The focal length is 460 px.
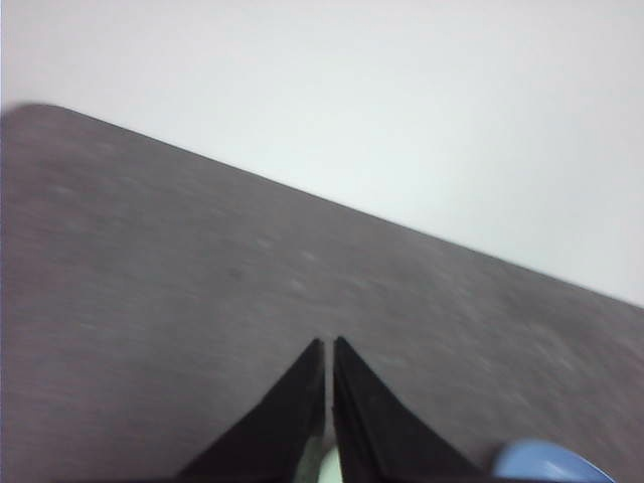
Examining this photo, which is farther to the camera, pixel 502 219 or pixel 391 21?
pixel 502 219

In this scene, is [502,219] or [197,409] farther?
[502,219]

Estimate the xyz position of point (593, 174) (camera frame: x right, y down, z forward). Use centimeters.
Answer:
(45.9, -11.8, 80.0)

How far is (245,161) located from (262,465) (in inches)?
27.66

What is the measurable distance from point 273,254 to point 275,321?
124mm

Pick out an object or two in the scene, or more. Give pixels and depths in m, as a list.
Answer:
- green bowl (329,466): 0.354 m
- blue plate (548,464): 0.461 m

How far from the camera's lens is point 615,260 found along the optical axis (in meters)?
0.917

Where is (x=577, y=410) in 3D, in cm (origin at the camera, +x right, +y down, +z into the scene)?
(31.7, 21.6, 58.9)

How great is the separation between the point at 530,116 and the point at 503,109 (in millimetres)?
49

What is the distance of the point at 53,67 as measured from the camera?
2.107 ft

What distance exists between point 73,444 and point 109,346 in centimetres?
8.8

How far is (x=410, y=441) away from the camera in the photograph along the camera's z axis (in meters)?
0.074

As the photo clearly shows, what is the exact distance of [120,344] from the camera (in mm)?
386

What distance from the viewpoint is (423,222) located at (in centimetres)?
83.1

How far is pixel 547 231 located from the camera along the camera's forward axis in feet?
2.832

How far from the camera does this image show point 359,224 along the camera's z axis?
0.764 metres

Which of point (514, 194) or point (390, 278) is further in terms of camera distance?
point (514, 194)

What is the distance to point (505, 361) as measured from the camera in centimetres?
61.1
